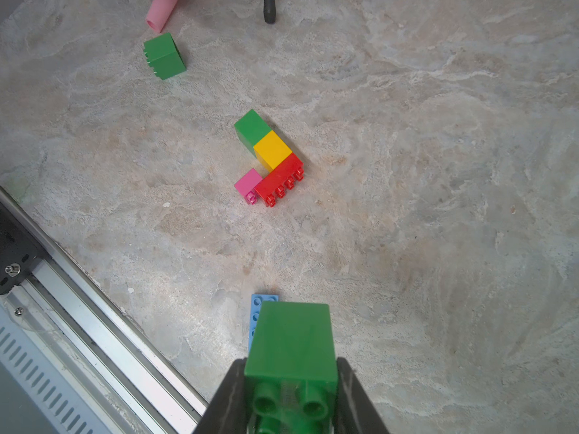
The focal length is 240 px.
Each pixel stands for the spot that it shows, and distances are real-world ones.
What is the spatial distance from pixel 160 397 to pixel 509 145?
530 millimetres

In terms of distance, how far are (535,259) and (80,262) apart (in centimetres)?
57.5

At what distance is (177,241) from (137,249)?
54 millimetres

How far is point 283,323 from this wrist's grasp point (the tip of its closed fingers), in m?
0.02

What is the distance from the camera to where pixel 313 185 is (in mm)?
328

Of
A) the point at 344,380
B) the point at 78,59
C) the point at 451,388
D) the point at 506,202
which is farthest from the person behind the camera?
the point at 78,59

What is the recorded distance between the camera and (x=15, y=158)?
1.178 feet

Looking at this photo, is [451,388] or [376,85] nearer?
[451,388]

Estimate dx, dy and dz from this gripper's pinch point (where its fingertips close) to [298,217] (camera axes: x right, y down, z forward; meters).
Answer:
(0.011, -0.053, 0.225)

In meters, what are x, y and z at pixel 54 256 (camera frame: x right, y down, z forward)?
(-0.311, 0.049, 0.319)

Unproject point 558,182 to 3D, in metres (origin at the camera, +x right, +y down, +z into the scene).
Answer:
(0.347, -0.041, 0.316)

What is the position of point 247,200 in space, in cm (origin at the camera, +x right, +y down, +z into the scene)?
(-5.3, -1.8, 30.9)

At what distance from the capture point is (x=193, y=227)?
1.055 ft

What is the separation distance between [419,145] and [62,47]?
0.57 m

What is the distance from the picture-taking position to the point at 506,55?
0.36 m

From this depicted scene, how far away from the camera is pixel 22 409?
0.27 m

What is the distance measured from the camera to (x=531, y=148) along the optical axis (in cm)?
32.8

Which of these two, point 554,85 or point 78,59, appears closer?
point 554,85

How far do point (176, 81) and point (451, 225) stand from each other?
434 mm

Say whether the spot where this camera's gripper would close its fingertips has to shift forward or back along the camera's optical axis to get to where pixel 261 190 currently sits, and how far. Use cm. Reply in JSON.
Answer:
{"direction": "forward", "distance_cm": 20.3}

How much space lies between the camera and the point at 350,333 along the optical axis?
28.2cm

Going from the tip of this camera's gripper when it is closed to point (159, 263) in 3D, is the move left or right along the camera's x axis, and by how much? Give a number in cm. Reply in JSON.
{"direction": "left", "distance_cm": 16.9}

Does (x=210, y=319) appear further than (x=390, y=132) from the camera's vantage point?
No

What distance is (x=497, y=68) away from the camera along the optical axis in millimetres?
361

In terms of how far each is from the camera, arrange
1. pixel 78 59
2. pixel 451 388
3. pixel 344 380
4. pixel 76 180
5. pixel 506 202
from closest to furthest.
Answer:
pixel 344 380
pixel 451 388
pixel 506 202
pixel 76 180
pixel 78 59

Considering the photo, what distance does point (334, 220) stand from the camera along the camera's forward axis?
0.32 metres

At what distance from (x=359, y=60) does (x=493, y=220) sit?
27.7 cm
